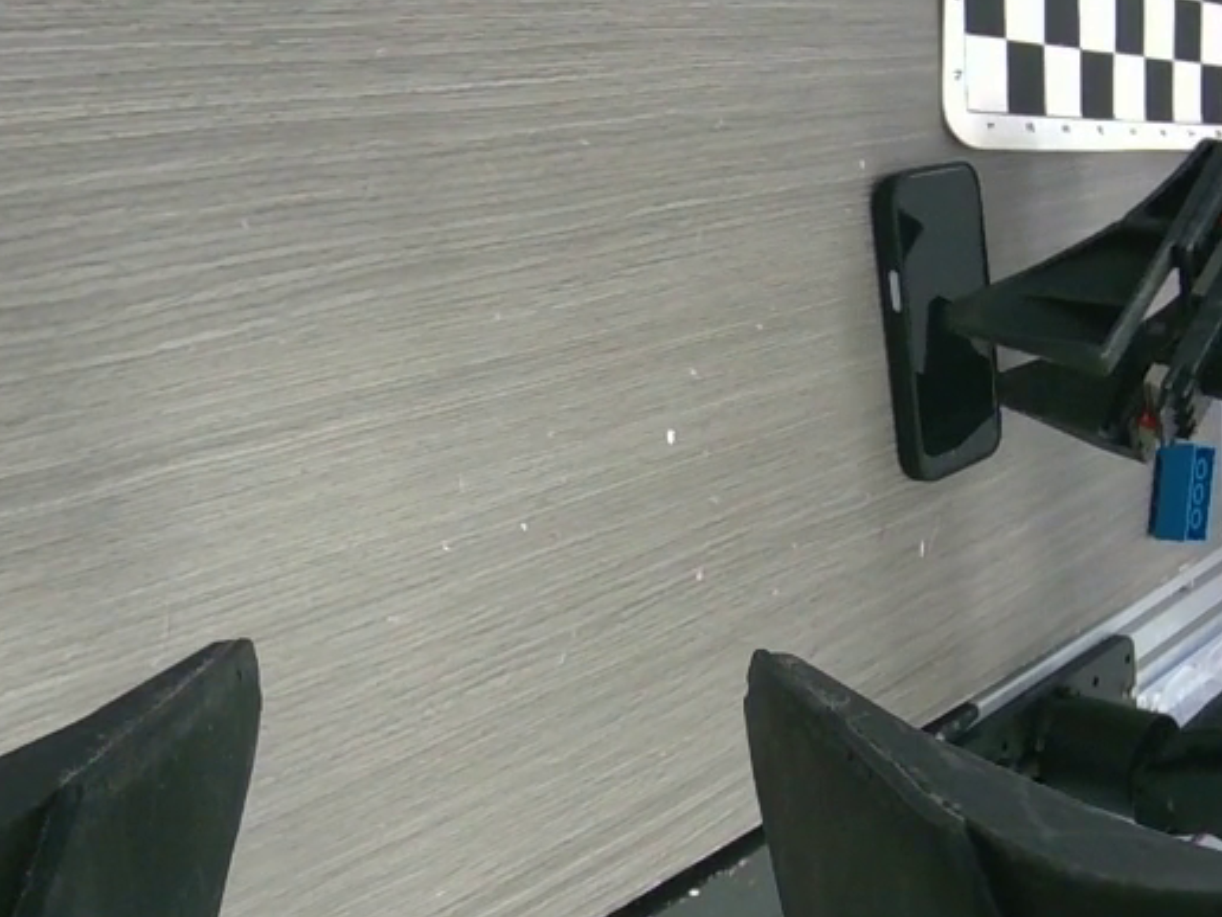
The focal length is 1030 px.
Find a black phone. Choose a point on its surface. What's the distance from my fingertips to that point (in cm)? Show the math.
Where the fingertips would meet: at (494, 660), depth: about 14.9 cm
Black phone: at (946, 422), depth: about 51.7 cm
Ahead = object depth - fingertip depth = 51.7 - 14.9 = 36.8 cm
Right of the fingertips: about 22.1 cm
Down from the fingertips: about -7.4 cm
Distance = sqrt(ahead^2 + right^2 + down^2) = sqrt(36.8^2 + 22.1^2 + (-7.4)^2) = 43.6 cm
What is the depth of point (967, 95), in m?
0.52
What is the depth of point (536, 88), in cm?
37.4
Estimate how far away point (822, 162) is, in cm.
46.2
